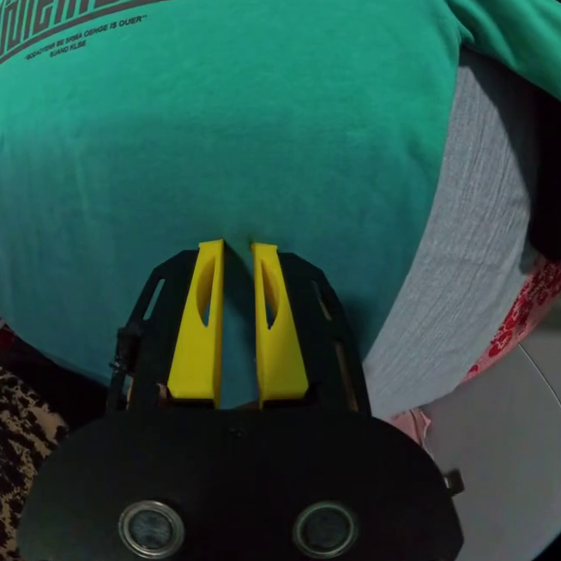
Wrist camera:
From the look of it, point 398,238 is 18.3 centimetres from the camera.
The camera is separated from the green sweatshirt located at 198,118 by 12.9 centimetres.
Measured point to point, the green sweatshirt located at 198,118 and point 34,342 are 42.7 centimetres apart.
Depth comparison of point 338,108 and point 357,204: the farther is point 357,204.
Point 139,147 lies at roughly 13.4 centimetres from the camera.
Of point 34,342 and point 195,45, the shallower in depth is point 195,45.
The camera sees point 189,49 at a depth of 10.2 centimetres.
A straight line from point 338,108 to point 195,45 would be 10.7 centimetres long.
